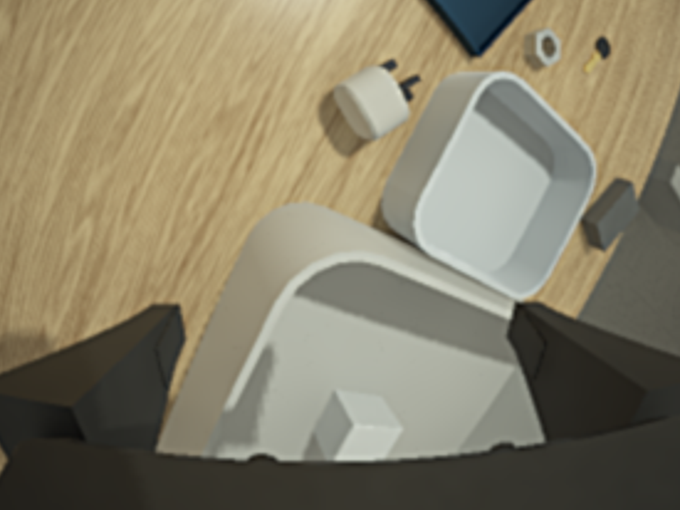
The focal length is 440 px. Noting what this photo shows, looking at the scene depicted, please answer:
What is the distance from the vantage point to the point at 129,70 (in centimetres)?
20.5

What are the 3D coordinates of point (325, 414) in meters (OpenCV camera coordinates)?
(-0.010, 0.123, 0.323)

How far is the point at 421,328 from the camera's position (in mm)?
330

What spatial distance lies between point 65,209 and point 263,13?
161mm

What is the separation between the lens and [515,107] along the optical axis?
281mm

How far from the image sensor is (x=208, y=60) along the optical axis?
219 millimetres

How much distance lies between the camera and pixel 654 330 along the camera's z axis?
2.082 meters

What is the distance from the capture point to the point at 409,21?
24.7 centimetres

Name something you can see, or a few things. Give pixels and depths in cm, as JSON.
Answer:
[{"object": "bin", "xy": [349, 347], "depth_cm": 31.4}, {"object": "cube", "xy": [357, 427], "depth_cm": 28.7}, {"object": "nut", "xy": [547, 45], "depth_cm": 28.0}, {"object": "tray", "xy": [490, 181], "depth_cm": 30.5}, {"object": "key", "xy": [599, 53], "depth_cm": 30.1}, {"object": "block", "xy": [609, 214], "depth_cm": 33.9}]

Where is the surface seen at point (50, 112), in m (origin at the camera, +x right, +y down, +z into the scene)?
(-0.160, -0.079, 0.197)

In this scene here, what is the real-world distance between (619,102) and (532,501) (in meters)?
0.408

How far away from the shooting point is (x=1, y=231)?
20.7 centimetres

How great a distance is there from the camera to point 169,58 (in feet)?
0.691
